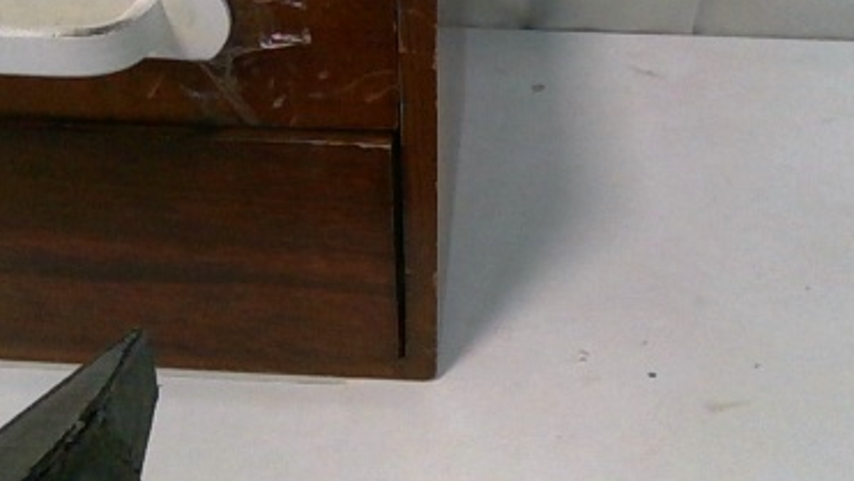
In the photo, does the drawer at (325, 24) appear to the left of the hand?
Answer:
Yes.
I need the approach-axis distance from the fingertips to the drawer at (325, 24). Give it in cm. No need to be exact. Digits only.
Answer:
19
